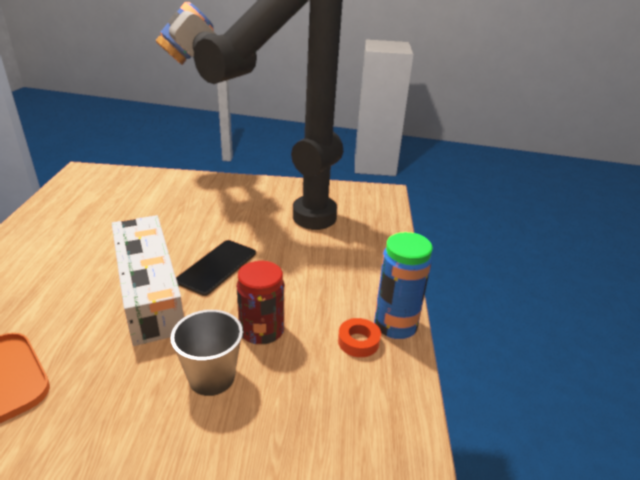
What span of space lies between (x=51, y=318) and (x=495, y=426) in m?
1.42

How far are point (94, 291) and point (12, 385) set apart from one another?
19.0cm

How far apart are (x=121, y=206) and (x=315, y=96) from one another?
456mm

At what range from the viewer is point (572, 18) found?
3.08m

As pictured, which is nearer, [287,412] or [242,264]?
[287,412]

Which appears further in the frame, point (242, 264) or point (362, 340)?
point (242, 264)

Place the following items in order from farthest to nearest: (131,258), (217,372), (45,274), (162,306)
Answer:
(45,274) → (131,258) → (162,306) → (217,372)

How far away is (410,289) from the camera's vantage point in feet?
2.19

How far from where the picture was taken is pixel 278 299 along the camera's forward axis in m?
0.67

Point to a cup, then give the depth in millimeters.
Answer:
(208, 342), 660 millimeters

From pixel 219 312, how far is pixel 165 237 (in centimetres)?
33.0

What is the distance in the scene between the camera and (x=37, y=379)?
63.4 centimetres

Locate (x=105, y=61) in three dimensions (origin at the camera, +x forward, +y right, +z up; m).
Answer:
(3.942, -1.684, 1.401)

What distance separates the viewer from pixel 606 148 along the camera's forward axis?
11.309 feet

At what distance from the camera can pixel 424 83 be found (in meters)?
3.49

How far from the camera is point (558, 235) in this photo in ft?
8.68

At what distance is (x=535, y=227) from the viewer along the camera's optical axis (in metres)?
2.70

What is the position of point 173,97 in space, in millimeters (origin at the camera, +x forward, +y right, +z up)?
(3977, -1160, 1128)
